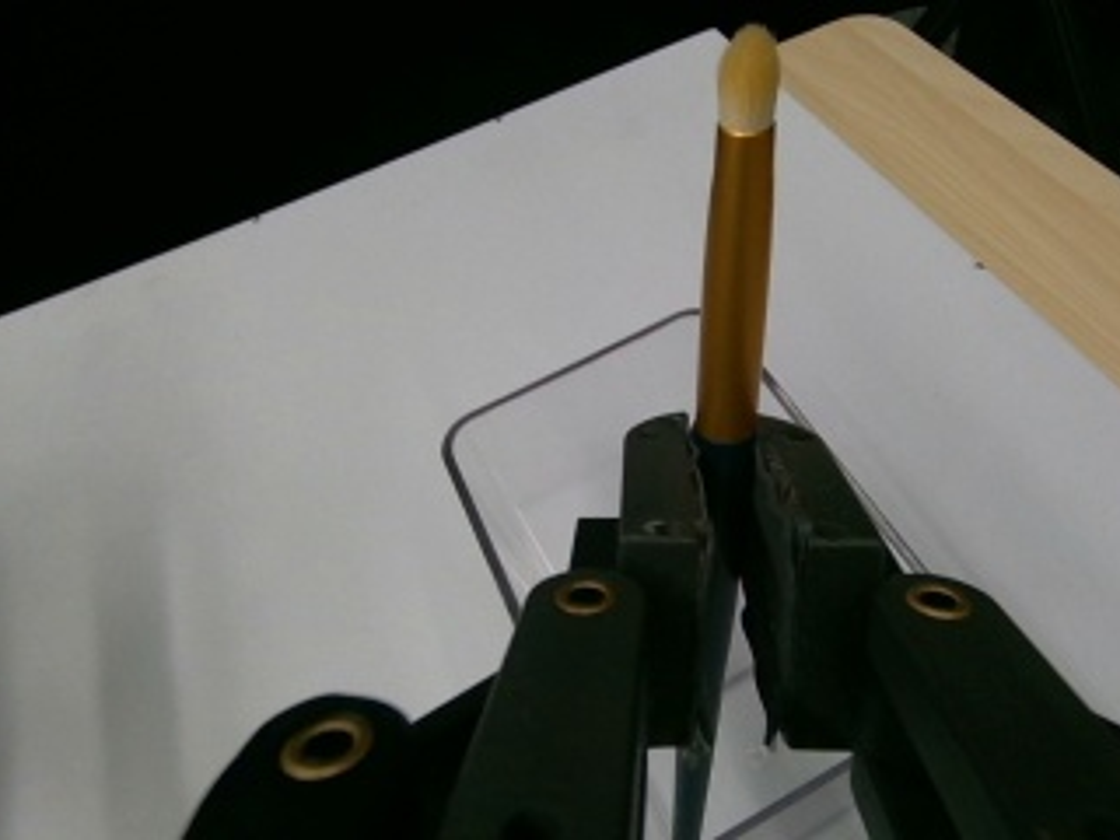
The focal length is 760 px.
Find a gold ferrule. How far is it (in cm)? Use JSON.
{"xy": [740, 211], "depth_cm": 8.2}
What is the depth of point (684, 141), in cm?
34.4
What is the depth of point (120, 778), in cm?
22.1
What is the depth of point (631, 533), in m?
0.076
